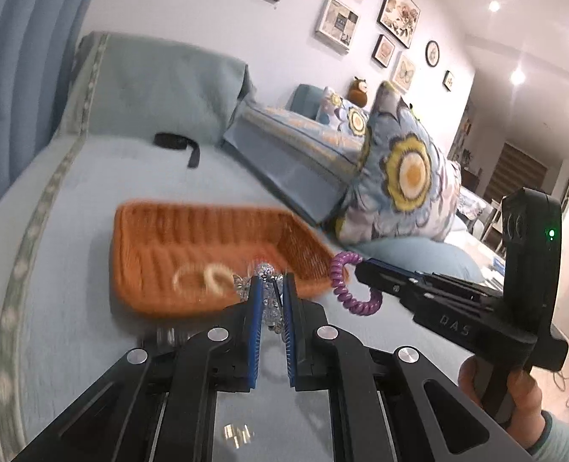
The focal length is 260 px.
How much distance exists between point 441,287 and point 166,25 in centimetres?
136.5

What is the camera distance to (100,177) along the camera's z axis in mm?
483

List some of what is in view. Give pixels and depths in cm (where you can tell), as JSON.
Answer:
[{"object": "cream ring", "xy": [215, 271]}, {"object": "clear crystal bead bracelet", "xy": [270, 307]}, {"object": "purple spiral hair tie", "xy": [339, 283]}, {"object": "orange woven basket", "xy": [155, 235], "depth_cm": 34.2}, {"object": "black strap", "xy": [177, 142], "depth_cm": 90.2}]

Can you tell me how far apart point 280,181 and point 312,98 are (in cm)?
83.6

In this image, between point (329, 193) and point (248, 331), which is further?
point (329, 193)

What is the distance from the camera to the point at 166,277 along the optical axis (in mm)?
291

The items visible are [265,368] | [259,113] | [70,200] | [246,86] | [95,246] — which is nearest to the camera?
[265,368]

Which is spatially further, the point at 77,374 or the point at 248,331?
the point at 77,374

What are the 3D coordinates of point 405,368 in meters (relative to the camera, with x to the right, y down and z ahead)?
(0.035, 0.040, 0.063)

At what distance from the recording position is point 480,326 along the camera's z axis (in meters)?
0.103

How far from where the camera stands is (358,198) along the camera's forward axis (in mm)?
553

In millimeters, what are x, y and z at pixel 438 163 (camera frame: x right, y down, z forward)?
(420, -176, 601)

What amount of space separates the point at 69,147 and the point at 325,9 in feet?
5.020

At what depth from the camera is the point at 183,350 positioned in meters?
0.070

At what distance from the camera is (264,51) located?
3.828 feet

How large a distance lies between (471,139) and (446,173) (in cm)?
462.6

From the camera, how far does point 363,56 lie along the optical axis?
148.9cm

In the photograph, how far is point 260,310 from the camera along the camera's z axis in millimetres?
97
